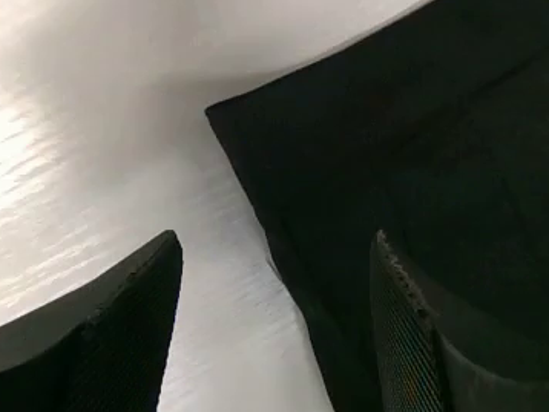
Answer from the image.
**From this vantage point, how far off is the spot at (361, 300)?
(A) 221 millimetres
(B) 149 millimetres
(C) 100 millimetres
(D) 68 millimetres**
A

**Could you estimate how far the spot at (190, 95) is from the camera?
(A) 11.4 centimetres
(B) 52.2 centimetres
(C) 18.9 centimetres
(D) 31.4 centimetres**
C

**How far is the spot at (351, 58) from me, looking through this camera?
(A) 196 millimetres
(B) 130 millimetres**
A

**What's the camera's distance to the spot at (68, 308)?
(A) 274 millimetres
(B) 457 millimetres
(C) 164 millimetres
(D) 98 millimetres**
D

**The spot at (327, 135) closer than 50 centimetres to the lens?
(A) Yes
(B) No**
A

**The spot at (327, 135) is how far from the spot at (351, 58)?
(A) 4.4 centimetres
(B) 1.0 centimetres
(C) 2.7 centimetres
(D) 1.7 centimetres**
C

